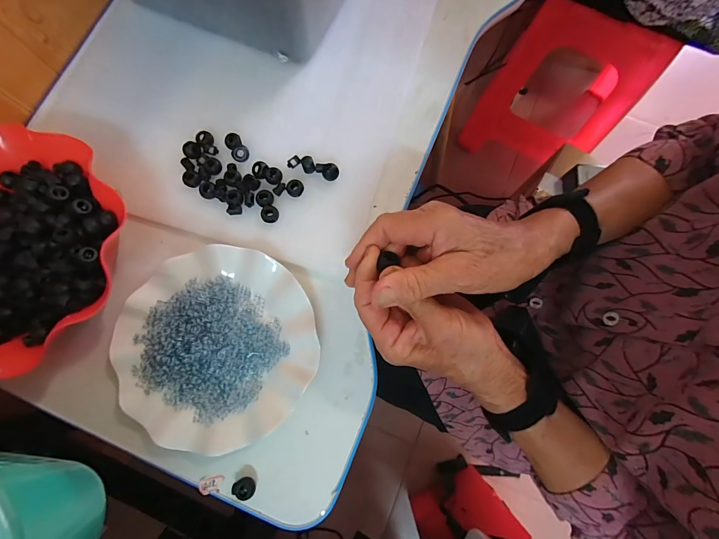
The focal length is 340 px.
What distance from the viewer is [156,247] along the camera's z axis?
1.172 feet

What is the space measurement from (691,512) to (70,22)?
0.729 metres

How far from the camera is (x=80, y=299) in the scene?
297 mm

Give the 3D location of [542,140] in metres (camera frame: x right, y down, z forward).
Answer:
(0.491, -0.346, 0.899)

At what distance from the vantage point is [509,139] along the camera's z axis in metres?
0.943

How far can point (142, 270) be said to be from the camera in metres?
0.354

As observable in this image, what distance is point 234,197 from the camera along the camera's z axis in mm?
346

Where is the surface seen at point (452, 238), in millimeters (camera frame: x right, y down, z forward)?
(61, -20, 221)

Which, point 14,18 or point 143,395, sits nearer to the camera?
point 143,395

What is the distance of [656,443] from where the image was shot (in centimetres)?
23.0

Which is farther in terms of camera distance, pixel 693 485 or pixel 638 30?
pixel 638 30

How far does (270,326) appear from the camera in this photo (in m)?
0.328

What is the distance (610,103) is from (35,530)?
3.354 ft

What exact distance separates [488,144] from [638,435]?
2.972 ft

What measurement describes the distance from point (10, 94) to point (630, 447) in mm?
677

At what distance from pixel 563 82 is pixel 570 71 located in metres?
0.039

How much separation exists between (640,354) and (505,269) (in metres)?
0.150

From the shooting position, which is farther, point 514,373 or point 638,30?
point 638,30

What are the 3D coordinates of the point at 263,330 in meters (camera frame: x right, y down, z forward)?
(-0.094, 0.059, 0.327)

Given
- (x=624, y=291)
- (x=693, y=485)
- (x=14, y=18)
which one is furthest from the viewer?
(x=14, y=18)

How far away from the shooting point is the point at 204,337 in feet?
1.031

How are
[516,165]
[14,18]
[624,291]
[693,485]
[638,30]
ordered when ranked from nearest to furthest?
[693,485], [624,291], [14,18], [638,30], [516,165]

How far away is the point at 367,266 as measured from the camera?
0.250m
